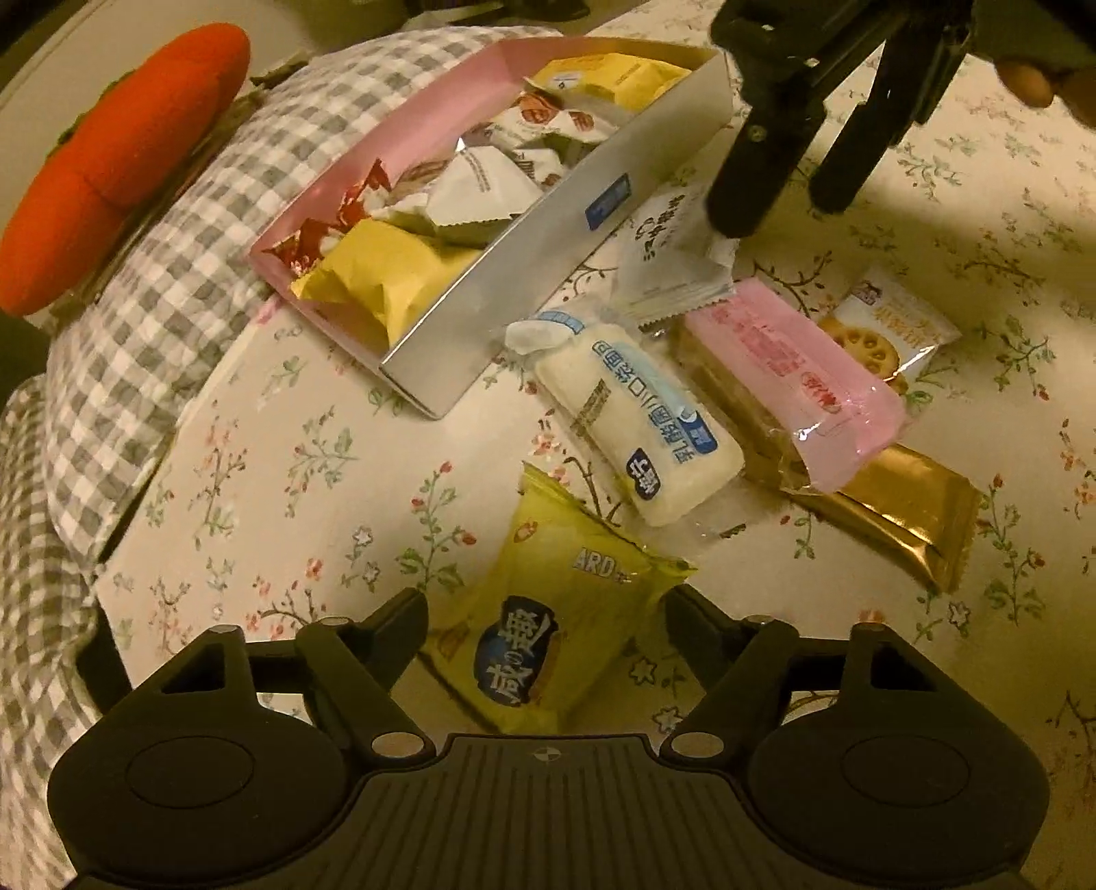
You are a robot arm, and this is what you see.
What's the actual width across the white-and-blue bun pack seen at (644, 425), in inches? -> The white-and-blue bun pack seen at (644, 425): about 1.4 inches.
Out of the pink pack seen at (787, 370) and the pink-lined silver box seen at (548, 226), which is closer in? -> Going with the pink pack.
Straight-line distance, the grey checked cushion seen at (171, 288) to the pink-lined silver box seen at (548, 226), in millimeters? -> They're about 266 millimeters apart.
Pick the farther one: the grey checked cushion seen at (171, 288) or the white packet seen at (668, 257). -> It's the grey checked cushion.
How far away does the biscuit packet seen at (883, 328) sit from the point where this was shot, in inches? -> Roughly 6.1 inches from the viewpoint.
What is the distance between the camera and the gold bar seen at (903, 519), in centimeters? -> The depth is 13.4 centimeters.
